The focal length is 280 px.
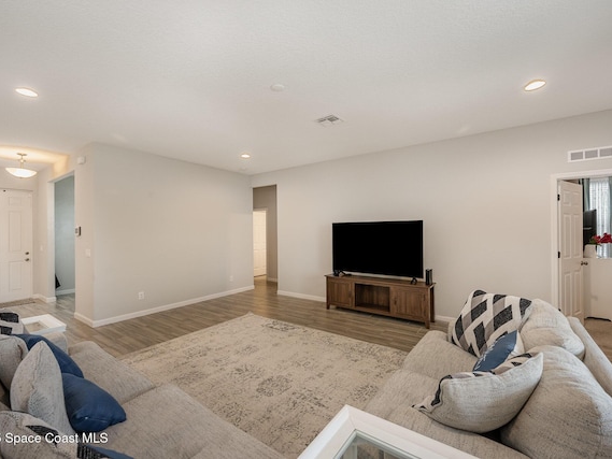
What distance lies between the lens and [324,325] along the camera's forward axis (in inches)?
159

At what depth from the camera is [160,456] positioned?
111 cm

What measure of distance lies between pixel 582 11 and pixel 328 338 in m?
3.56

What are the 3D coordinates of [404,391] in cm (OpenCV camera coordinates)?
(57, 93, 159)

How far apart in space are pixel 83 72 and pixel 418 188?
4.25 metres

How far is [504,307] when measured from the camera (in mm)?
1997

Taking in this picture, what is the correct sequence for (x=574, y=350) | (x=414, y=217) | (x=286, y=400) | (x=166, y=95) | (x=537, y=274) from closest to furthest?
(x=574, y=350) → (x=286, y=400) → (x=166, y=95) → (x=537, y=274) → (x=414, y=217)

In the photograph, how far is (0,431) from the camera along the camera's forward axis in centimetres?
77

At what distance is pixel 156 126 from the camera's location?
11.5 ft

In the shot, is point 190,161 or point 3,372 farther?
point 190,161

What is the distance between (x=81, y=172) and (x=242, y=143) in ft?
8.41

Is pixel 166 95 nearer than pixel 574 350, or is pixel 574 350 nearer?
pixel 574 350

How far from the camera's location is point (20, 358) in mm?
1353

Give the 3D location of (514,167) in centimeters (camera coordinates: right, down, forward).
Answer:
(276, -82, 368)

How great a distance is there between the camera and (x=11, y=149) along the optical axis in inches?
170

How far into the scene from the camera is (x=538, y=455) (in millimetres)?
996

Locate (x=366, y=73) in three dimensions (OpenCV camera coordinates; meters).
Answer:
(0.52, -1.34, 2.38)

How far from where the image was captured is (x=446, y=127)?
3663 mm

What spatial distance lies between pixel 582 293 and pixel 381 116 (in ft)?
12.9

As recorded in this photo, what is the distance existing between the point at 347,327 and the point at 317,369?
4.22ft

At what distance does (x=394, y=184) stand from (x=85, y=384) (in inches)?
174

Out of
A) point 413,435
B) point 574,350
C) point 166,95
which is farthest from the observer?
point 166,95

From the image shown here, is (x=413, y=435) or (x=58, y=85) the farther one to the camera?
(x=58, y=85)
